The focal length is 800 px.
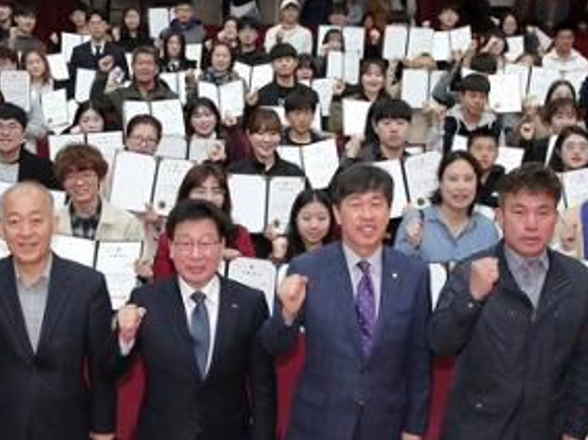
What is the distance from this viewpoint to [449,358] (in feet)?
9.39

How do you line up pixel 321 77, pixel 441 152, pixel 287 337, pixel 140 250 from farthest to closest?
pixel 321 77
pixel 441 152
pixel 140 250
pixel 287 337

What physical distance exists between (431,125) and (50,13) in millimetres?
10403

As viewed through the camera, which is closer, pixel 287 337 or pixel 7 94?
pixel 287 337

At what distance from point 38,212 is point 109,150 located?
8.63 ft

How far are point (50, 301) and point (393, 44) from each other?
6.95 meters

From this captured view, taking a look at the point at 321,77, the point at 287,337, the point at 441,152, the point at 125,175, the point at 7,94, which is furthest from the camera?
the point at 321,77

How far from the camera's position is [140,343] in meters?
2.60

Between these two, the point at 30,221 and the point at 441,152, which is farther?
the point at 441,152

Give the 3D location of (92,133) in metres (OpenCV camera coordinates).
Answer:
(-1.31, -0.56, 5.14)

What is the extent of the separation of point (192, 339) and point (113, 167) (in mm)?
2122

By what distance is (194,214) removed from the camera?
2488 mm

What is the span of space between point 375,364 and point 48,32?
13592mm

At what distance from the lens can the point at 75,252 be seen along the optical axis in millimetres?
3487

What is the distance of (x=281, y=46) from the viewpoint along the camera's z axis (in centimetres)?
662

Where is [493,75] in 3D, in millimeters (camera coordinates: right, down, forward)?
(1703, -1233, 7087)

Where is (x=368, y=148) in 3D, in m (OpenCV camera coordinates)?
(0.47, -0.45, 5.14)

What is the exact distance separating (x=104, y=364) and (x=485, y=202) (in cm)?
286

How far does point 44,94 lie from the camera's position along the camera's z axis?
6416 mm

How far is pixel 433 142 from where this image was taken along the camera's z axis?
19.6 feet

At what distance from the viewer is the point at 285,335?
2458 millimetres

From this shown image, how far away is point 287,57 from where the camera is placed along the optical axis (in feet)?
21.0

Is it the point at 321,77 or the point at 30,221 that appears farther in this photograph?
the point at 321,77
